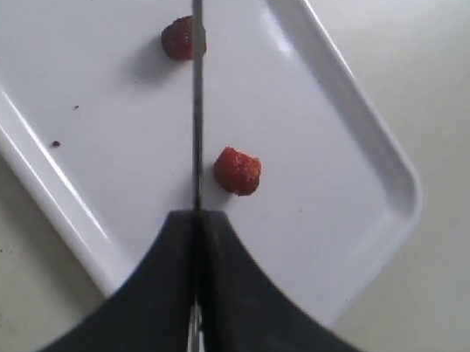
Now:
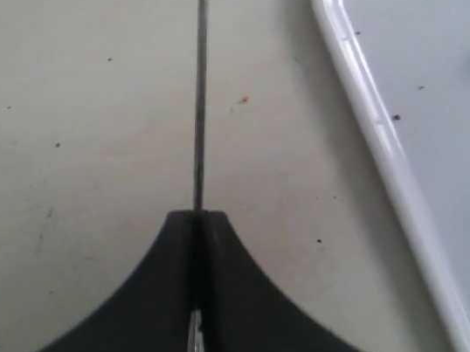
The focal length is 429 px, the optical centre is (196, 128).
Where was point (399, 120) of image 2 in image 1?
[59, 146]
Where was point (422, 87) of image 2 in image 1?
[77, 106]
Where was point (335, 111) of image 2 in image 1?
out of view
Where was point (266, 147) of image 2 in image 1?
out of view
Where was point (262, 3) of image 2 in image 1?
out of view
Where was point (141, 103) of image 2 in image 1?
out of view
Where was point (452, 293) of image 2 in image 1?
hidden
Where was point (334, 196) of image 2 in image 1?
[0, 250]
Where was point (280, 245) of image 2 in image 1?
out of view
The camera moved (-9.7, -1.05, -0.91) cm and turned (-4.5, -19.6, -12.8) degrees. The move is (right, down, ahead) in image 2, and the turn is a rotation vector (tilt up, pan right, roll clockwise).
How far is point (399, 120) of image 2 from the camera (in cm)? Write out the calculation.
In image 1: (59, 146)
Lens distortion: small
Corrected for the turn = (59, 146) rotated by (4.5, 19.6, 12.8) degrees = (212, 99)
Shift in x = 212 - 399 = -187 px
Pixels from centre = 212 - 196 = 16 px
Depth = (focal length × move right - pixels from centre × move ahead) / shift = (429 × (-9.7) - 16 × (-0.91)) / (-187) = (-4161.3 - (-14.56)) / (-187) = -4146.74 / (-187) = 22.2 cm
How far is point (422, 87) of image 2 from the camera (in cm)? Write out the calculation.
In image 1: (77, 106)
Lens distortion: small
Corrected for the turn = (77, 106) rotated by (4.5, 19.6, 12.8) degrees = (237, 64)
Shift in x = 237 - 422 = -185 px
Pixels from centre = 237 - 196 = 41 px
Depth = (focal length × move right - pixels from centre × move ahead) / shift = (429 × (-9.7) - 41 × (-0.91)) / (-185) = (-4161.3 - (-37.31)) / (-185) = -4123.99 / (-185) = 22.3 cm
